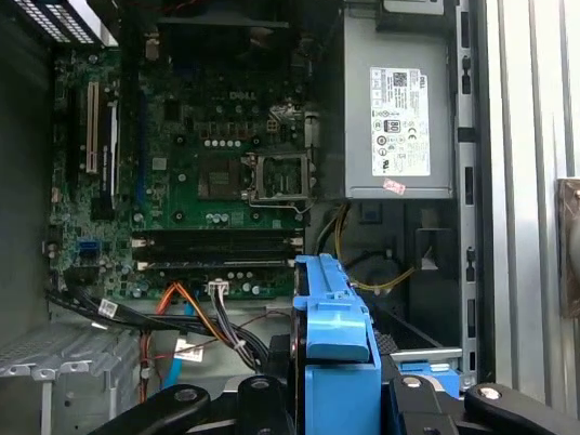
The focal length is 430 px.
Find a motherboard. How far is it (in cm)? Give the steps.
Position in the image: (184, 166)
Endpoints: (53, 170), (313, 184)
Size in pixels = √((313 − 53)² + (184 − 170)²) = 260 px
Actual size ≈ 24.7 cm
Depth = focal length × actual size ÷ size in pixels = 430 × 24.7 ÷ 260 = 40.9 cm
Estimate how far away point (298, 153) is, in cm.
42.0
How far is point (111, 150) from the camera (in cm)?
34.6
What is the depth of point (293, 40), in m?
0.340
